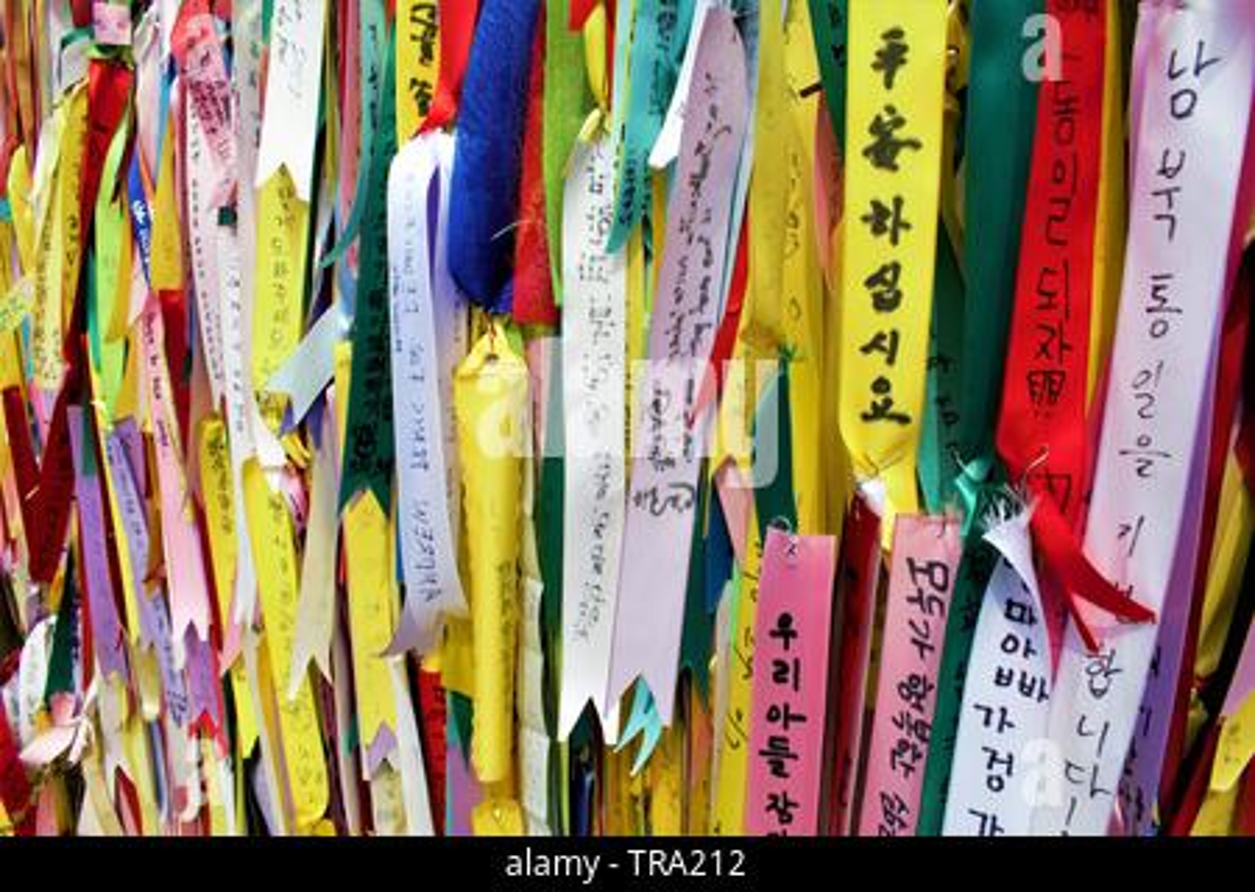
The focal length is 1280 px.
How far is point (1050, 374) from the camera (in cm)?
60.4
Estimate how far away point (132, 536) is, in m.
0.948
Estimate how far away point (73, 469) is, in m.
0.996
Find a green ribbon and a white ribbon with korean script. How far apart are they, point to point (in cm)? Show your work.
Green ribbon: at (375, 330), depth ≈ 74.8 cm
White ribbon with korean script: at (681, 372), depth ≈ 68.2 cm
Gap across the image ≈ 17.9 cm
Depth gap = 74.8 - 68.2 = 6.6 cm
Total distance = √(gap across the image² + depth gap²) = √(17.9² + 6.6²) = 19.1 cm
